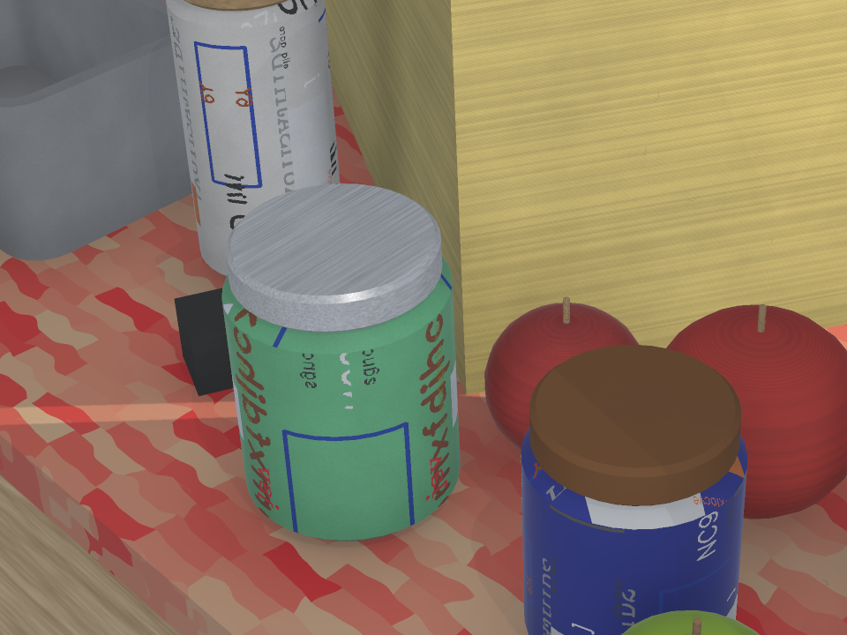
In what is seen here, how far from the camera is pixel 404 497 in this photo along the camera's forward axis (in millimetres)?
654

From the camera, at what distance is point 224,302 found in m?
0.636

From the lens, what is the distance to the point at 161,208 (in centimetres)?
85.7

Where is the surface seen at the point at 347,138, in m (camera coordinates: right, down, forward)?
(-0.037, -0.087, 0.902)

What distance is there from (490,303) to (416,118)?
82 mm

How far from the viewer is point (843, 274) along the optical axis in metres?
0.744

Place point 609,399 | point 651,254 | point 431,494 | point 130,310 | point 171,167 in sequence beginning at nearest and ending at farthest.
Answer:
1. point 609,399
2. point 431,494
3. point 651,254
4. point 130,310
5. point 171,167

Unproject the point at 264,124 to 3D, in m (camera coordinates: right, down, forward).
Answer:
(-0.065, -0.078, 0.749)

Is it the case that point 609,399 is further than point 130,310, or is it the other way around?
point 130,310

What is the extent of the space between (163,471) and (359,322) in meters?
0.135

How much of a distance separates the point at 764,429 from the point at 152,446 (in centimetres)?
23.9

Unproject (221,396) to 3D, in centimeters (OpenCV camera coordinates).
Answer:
(-8.1, 3.2, 73.9)

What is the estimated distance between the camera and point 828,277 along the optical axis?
0.743 m

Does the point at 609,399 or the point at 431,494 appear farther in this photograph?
the point at 431,494

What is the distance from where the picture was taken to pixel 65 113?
0.797m

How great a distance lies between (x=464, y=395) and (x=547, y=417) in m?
0.167

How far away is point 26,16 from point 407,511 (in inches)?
16.52

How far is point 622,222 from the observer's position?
704 millimetres

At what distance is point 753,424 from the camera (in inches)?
24.48

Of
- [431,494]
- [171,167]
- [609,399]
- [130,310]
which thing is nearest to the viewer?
[609,399]

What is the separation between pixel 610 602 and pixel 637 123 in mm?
194

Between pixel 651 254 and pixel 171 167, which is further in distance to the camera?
pixel 171 167

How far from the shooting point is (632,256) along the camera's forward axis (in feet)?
2.341
